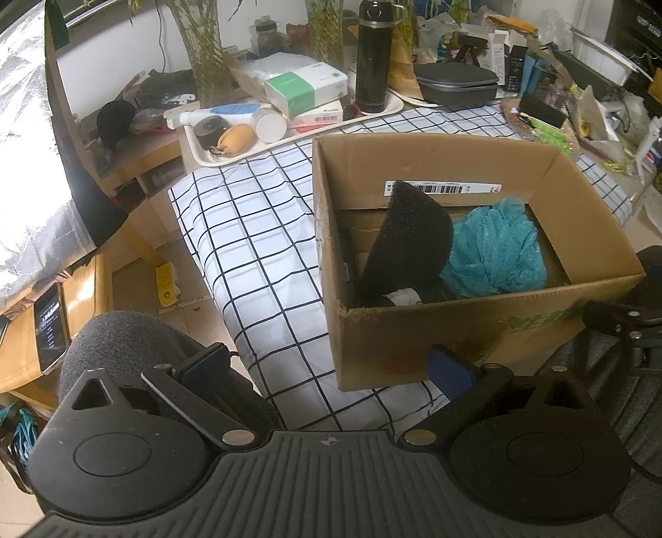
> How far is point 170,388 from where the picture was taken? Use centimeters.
It's 7.6 cm away.
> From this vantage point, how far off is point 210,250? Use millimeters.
About 375 mm.
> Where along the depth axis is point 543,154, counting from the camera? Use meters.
Point 543,154 sits about 0.239 m away.
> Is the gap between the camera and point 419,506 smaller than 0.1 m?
yes
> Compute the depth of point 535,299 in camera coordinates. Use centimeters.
15.2 cm from the camera.
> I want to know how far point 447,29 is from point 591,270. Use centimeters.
That's roughly 77.4 cm.
